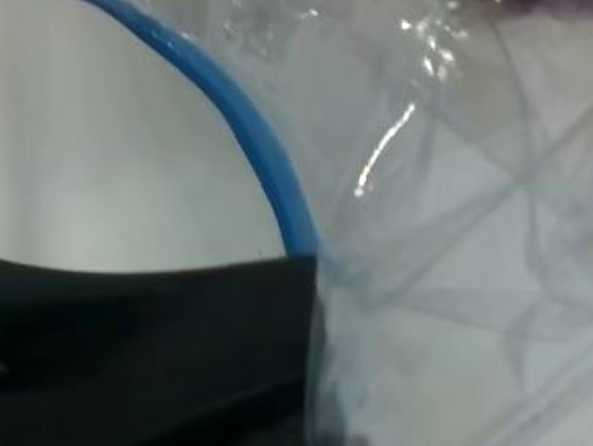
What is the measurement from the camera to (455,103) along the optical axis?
0.271 m

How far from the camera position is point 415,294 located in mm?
288

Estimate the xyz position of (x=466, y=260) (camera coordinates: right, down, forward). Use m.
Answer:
(0.050, 0.011, 0.274)

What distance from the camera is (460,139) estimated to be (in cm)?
27.2

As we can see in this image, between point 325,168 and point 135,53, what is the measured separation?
5.21 inches

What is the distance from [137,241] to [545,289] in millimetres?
233

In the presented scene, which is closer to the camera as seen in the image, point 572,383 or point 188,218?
point 572,383

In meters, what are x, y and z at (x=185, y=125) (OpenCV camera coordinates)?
(-0.046, -0.040, 0.386)

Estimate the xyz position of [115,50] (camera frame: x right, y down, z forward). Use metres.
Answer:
(-0.081, -0.077, 0.420)

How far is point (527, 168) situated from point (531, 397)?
0.064m

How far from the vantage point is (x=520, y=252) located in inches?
10.24

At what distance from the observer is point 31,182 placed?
0.523 m

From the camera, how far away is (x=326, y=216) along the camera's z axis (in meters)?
0.316

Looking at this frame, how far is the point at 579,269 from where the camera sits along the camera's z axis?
0.246 metres

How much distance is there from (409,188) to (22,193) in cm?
31.4

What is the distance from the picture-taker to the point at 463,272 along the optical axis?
0.275 m

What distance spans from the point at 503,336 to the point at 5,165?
1.214ft

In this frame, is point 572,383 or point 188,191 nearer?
point 572,383

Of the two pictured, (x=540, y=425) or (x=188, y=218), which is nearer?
(x=540, y=425)

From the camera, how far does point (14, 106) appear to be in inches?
20.51

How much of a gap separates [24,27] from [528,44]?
0.321 m
